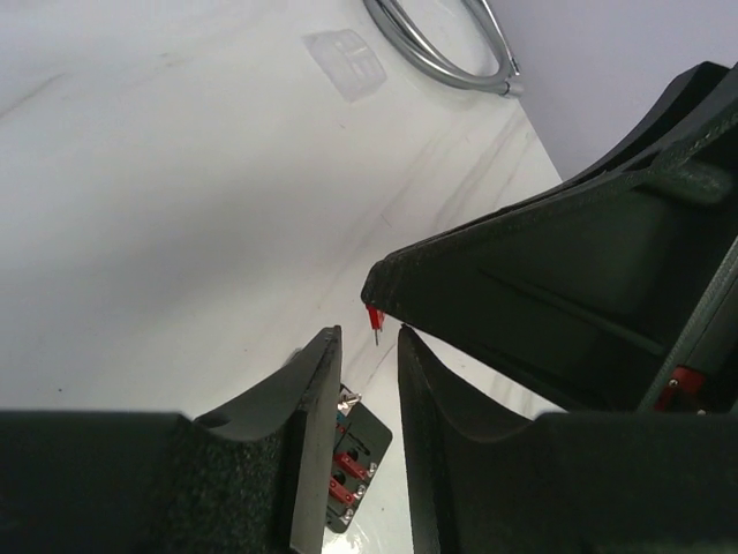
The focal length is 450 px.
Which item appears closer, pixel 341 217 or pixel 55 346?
pixel 55 346

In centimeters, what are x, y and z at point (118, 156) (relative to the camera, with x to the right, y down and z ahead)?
(-14.6, -7.1, 26.0)

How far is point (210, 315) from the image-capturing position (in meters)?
0.259

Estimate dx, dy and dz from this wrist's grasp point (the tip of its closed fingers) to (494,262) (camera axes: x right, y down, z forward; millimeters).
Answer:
(41, -22, -25)

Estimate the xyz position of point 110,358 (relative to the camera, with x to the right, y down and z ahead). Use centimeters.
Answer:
(-12.8, 3.9, 22.1)

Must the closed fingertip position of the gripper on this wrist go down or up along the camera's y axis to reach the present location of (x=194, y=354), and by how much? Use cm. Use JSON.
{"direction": "down", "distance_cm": 2.3}

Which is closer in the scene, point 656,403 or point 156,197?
point 656,403

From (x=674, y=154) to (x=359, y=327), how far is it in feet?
0.780

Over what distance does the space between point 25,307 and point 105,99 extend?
0.135 m

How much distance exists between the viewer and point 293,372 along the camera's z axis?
0.345 ft

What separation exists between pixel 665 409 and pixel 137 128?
0.977 ft

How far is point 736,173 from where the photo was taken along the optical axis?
0.103 metres

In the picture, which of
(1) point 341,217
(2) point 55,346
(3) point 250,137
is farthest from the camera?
(1) point 341,217

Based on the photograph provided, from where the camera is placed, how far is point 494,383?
0.380 metres

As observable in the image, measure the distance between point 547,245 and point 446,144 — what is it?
1.243 ft

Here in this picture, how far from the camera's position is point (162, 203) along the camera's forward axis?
266 millimetres

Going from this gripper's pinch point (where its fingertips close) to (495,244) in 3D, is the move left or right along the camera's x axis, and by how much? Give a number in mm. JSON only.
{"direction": "right", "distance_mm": 41}

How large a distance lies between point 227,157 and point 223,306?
0.107 meters

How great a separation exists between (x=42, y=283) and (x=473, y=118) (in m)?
0.462

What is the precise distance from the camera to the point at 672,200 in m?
0.109

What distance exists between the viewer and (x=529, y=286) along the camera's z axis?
12.3 centimetres

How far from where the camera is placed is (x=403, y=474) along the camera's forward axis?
0.966 ft

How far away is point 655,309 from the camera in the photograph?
0.114 meters

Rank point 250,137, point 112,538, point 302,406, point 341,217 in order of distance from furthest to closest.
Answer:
point 341,217 > point 250,137 > point 302,406 > point 112,538

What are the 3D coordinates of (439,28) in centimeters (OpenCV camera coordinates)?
(8.9, -31.4, 56.2)

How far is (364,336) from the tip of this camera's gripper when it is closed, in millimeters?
170

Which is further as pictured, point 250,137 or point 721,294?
point 250,137
